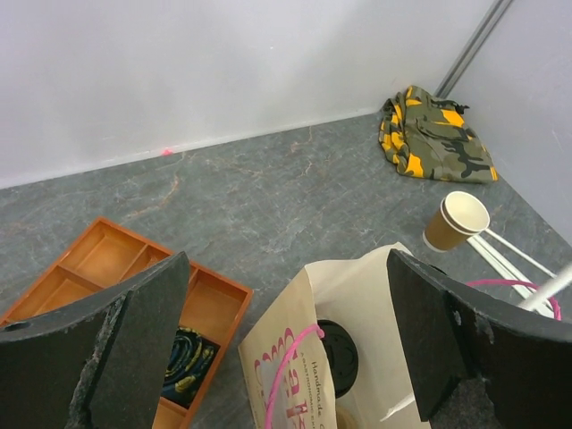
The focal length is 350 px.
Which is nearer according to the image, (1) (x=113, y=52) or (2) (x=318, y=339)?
(2) (x=318, y=339)

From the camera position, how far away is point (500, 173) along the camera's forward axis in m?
0.919

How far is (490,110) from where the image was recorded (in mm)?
915

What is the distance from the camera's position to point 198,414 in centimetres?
45.1

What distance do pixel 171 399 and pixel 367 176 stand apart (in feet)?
1.877

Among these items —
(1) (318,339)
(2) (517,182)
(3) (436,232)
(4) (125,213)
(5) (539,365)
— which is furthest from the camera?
(2) (517,182)

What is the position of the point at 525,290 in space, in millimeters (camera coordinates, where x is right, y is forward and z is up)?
(467, 692, -148)

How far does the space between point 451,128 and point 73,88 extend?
0.825 metres

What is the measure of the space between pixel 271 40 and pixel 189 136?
0.241 meters

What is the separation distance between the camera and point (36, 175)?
0.588 meters

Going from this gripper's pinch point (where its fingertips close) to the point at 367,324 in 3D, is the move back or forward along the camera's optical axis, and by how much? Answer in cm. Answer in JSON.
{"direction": "forward", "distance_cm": 25.2}

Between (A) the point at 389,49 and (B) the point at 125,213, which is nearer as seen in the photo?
(B) the point at 125,213

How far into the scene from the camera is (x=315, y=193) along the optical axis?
0.717m

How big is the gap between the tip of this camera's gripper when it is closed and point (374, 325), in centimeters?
28.2

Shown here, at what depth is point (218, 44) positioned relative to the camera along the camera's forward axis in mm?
575

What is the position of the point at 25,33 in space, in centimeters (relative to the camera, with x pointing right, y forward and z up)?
(-33.4, 43.6, 22.9)

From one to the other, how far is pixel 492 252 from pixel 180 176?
25.54 inches

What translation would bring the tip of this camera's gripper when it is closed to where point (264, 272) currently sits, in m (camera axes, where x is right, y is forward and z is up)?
(-0.042, 0.440, -0.076)

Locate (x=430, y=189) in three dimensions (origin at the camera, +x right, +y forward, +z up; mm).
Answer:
(320, 804, 62)

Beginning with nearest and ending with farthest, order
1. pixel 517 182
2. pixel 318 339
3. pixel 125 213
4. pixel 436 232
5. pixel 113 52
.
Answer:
pixel 318 339, pixel 113 52, pixel 125 213, pixel 436 232, pixel 517 182

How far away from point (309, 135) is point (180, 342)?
54.2 centimetres

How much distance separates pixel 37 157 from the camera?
1.877 ft

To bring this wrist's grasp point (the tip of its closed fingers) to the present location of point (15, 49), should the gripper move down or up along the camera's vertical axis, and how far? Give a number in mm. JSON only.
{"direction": "up", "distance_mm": 231}

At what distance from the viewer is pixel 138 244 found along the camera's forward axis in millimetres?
529

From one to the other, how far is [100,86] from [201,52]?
0.166 meters

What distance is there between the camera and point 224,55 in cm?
59.7

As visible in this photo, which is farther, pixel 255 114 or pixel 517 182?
pixel 517 182
